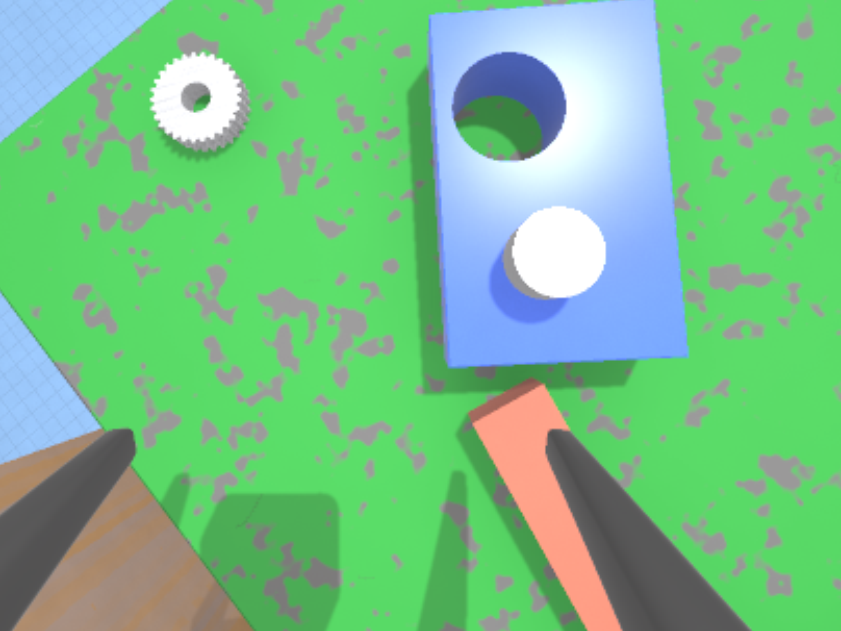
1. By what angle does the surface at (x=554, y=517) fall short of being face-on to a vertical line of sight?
0°.
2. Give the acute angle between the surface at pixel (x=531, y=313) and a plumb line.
90°.
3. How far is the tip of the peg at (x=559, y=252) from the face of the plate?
2 centimetres.
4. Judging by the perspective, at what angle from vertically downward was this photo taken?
1°.
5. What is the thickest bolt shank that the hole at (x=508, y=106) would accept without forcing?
4 centimetres.
